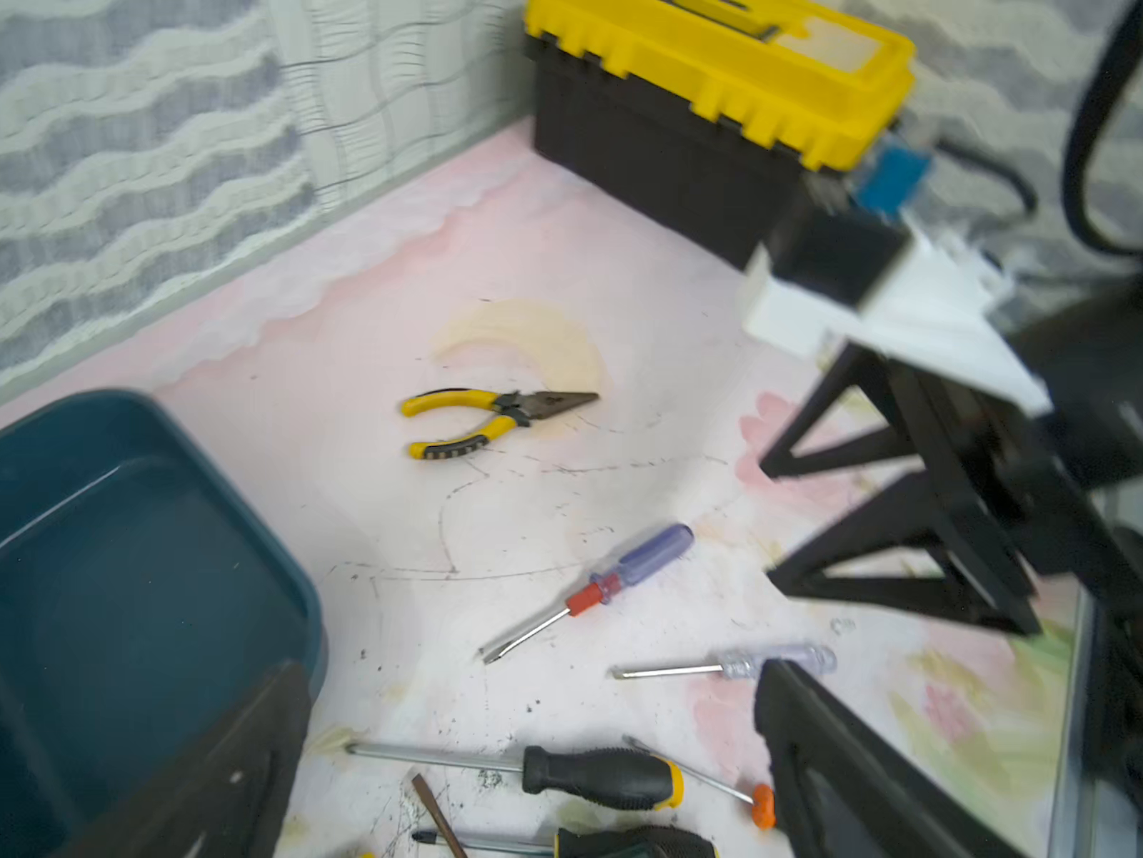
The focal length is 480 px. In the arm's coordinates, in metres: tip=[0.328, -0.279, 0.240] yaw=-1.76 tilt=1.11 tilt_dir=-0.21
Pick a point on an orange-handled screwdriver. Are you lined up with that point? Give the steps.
Orange-handled screwdriver: pixel (766, 824)
Spot straight below the gripper: (515, 763)
Error right in the picture ≈ 0.136 m
Error up in the picture ≈ -0.026 m
Picture right, in the arm's axes = (cos(yaw), sin(yaw)) = (cos(-1.76), sin(-1.76)) = (-0.188, -0.982)
Picture up, in the arm's axes = (-sin(yaw), cos(yaw)) = (0.982, -0.188)
Move = error right * picture right + error up * picture up = 0.136 * (-0.188, -0.982) + (-0.026) * (0.982, -0.188) = (-0.051, -0.129) m
Target = tip + move = (0.328, -0.279) + (-0.051, -0.129) = (0.277, -0.408) m
Distance to move = sqrt((-0.051)^2 + (-0.129)^2) = 0.139 m
Lined up (within 0.02 m)? 0.139 >= 0.02, so no
